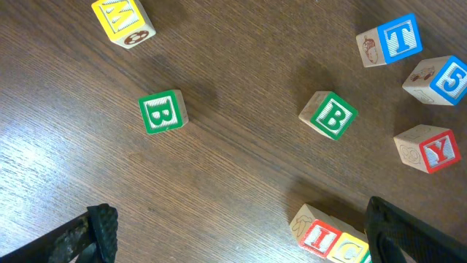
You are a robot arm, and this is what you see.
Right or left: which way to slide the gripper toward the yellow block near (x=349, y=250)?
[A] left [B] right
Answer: B
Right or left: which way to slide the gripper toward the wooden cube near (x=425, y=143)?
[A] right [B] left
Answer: A
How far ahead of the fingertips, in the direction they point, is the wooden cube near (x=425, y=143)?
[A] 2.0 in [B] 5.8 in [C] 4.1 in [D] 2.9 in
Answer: C
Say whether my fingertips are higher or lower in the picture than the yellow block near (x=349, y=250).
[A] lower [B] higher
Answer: B
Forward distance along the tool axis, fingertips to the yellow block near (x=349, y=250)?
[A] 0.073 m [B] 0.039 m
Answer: A
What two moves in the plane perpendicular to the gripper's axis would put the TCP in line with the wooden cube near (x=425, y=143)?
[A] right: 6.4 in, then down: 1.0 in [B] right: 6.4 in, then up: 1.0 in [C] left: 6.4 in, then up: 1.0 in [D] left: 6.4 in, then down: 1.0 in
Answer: A
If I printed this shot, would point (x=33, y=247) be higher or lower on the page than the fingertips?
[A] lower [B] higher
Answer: A
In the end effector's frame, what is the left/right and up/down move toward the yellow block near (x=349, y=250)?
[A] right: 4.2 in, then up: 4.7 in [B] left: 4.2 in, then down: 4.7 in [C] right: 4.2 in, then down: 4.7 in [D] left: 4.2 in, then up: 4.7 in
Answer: C
